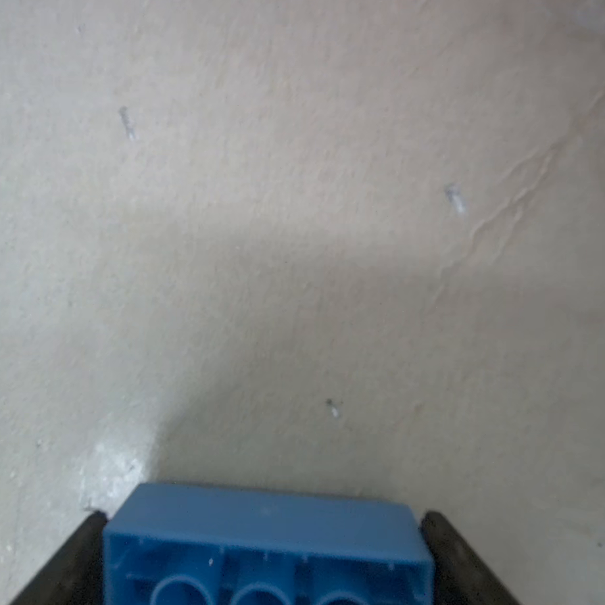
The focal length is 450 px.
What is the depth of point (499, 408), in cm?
10.3
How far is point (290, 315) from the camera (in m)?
0.106
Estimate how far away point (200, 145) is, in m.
0.105
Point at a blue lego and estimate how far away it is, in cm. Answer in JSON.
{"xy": [269, 594], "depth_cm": 8.9}
